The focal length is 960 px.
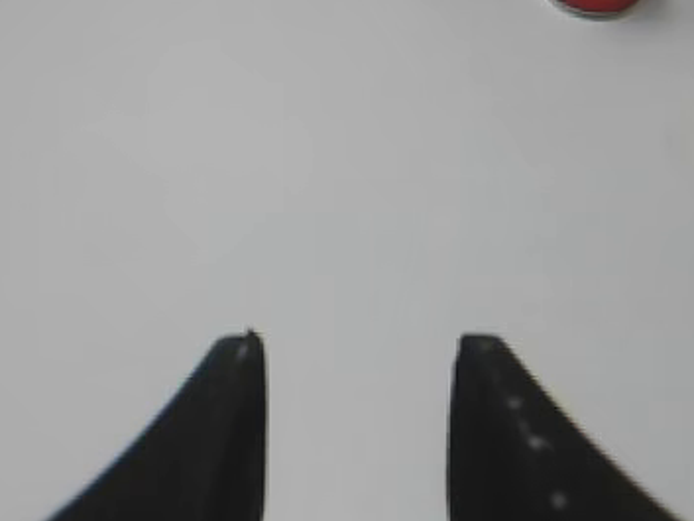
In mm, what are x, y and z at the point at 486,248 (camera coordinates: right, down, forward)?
(58, -5, 405)

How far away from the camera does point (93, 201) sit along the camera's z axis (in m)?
0.43

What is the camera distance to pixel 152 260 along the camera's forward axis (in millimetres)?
412

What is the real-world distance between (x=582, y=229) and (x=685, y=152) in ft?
0.22

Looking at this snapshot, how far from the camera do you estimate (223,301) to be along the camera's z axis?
0.40 m

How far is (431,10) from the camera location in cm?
50.5

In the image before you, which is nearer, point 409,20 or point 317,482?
point 317,482

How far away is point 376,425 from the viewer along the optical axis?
14.23 inches

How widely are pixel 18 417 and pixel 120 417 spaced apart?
3.9 cm

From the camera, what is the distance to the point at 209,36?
19.65 inches

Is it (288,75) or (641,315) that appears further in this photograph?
(288,75)

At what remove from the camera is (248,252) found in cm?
41.2

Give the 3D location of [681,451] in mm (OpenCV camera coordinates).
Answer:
(116, 65, 350)

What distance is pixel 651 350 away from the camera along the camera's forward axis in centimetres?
37.4

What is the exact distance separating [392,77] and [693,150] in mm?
144

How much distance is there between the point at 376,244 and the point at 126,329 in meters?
0.11

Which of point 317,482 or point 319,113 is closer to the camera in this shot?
point 317,482

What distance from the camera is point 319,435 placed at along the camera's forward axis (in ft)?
1.19

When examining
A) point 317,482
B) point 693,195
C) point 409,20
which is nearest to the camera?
point 317,482

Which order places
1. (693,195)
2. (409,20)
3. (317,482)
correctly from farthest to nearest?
(409,20)
(693,195)
(317,482)

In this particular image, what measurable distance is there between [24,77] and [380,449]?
0.27 meters

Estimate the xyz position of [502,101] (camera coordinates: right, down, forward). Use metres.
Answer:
(0.075, -0.076, 0.459)

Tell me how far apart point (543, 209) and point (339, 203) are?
8.8cm
